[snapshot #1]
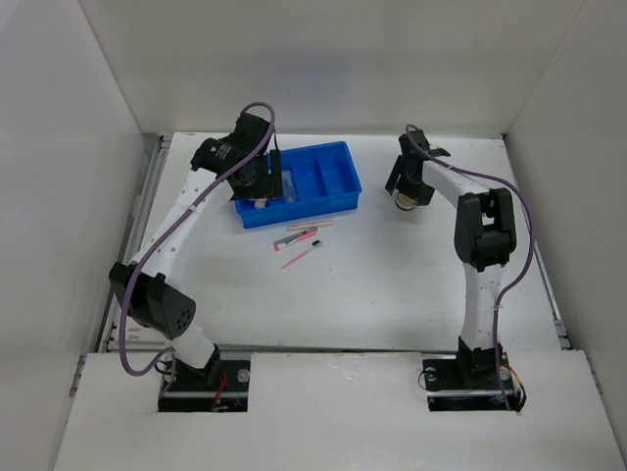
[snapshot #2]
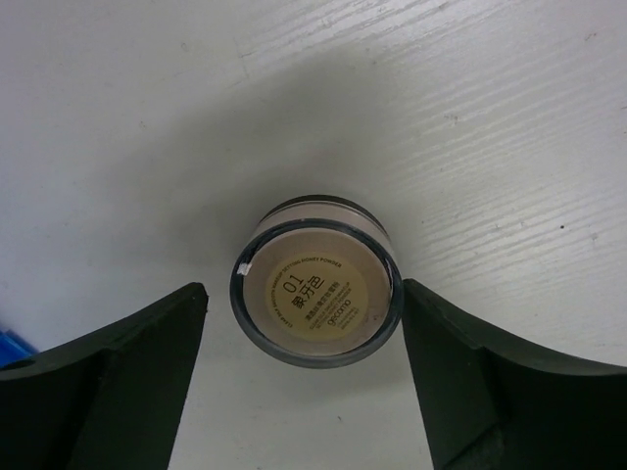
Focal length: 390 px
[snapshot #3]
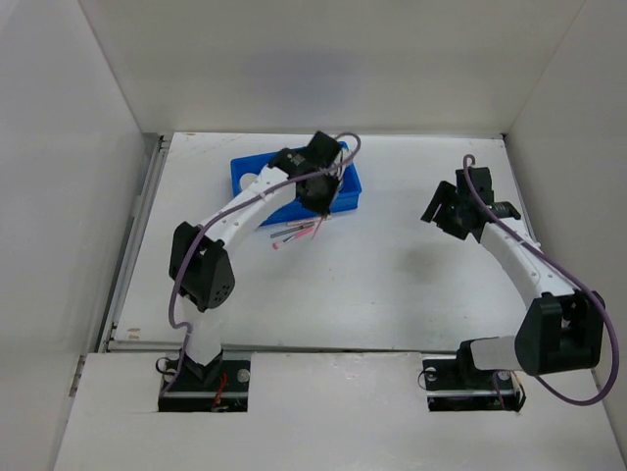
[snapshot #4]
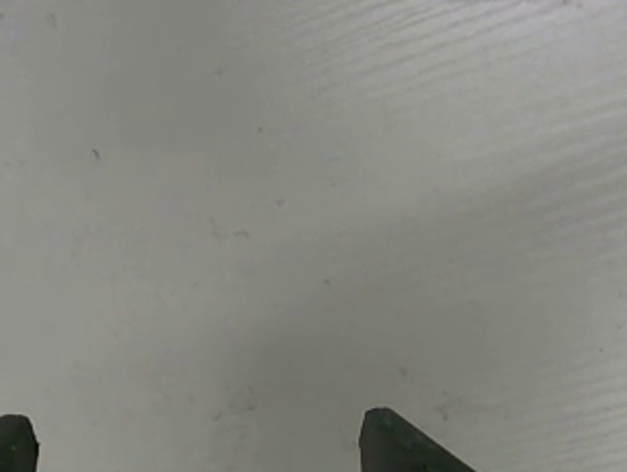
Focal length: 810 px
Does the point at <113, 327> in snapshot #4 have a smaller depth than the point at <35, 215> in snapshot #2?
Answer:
nope
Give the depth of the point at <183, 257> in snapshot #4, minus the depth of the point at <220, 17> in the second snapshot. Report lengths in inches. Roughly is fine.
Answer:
5 inches
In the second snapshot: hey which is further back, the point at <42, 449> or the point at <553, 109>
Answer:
the point at <553, 109>
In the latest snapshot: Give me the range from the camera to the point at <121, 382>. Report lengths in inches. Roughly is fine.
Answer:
11 inches
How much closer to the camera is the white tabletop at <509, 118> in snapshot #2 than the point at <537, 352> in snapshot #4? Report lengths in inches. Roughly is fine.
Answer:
4 inches
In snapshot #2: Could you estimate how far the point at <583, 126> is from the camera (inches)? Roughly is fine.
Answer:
5 inches
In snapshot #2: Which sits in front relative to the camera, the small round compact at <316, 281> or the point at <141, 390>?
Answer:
the point at <141, 390>
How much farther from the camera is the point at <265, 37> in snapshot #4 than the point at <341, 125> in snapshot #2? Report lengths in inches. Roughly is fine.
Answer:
4 inches
